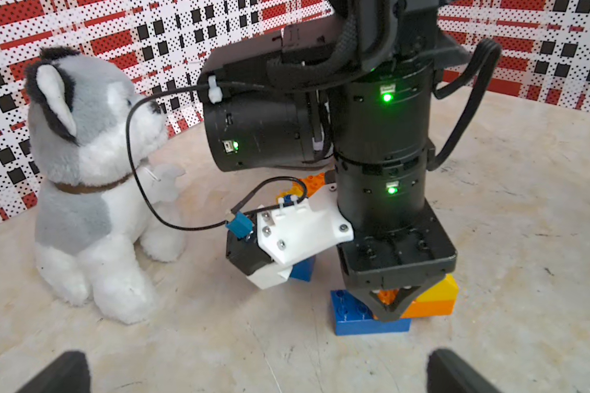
[request] How far is the stuffed dog from where the fingertips are? Tell me briefly.
[reply] The gap from the gripper tips to the stuffed dog is around 26.6 cm.
